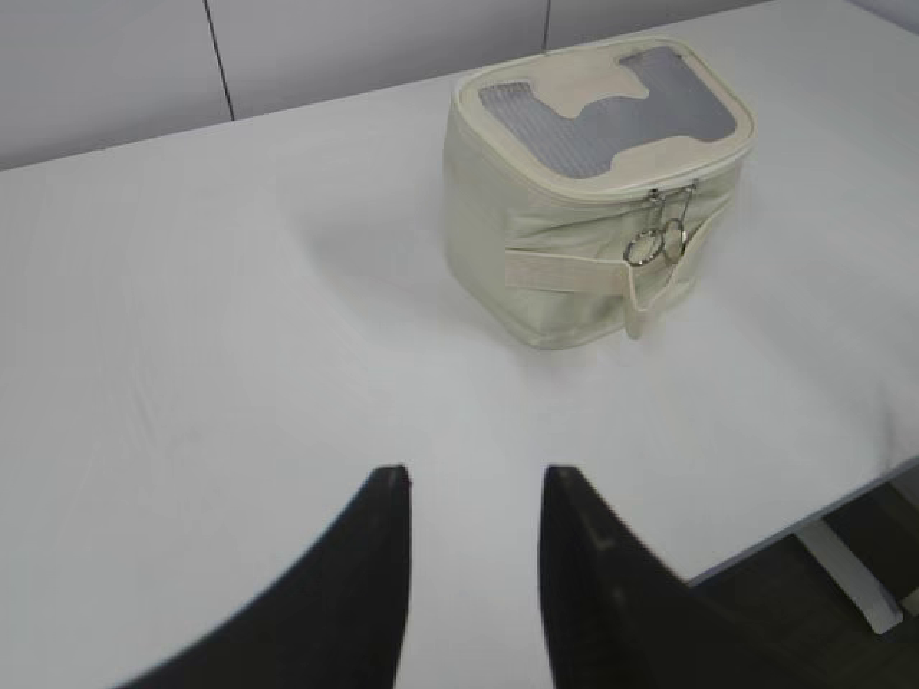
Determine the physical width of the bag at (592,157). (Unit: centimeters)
The bag at (592,157): about 18.4 centimeters.
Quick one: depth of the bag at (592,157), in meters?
0.401 meters from the camera.
